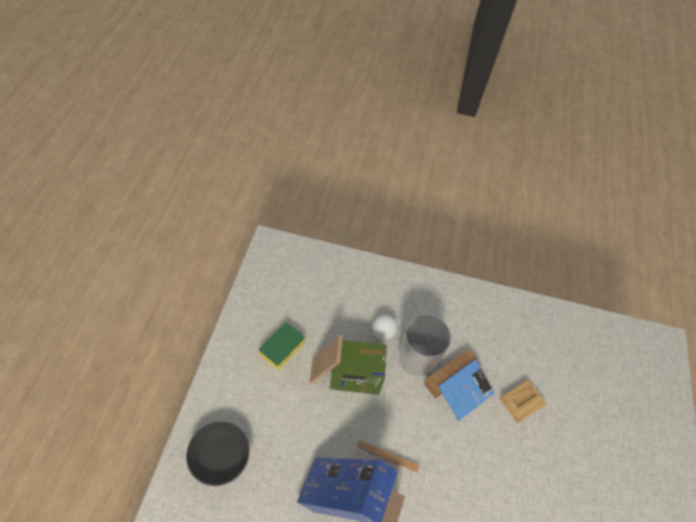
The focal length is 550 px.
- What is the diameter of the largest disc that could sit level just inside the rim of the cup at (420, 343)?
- 9.2 centimeters
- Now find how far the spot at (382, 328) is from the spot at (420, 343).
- 10.4 centimeters
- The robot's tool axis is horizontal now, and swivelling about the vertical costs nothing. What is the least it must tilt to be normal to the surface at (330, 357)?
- 21 degrees
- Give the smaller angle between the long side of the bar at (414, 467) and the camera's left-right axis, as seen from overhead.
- 22 degrees
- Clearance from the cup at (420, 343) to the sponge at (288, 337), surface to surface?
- 20.9 centimeters
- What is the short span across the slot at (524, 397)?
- 2.0 centimeters
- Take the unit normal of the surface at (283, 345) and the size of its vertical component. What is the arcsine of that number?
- 90 degrees
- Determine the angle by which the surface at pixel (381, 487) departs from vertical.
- 56 degrees
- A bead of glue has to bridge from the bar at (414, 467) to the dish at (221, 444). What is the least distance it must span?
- 21.3 centimeters
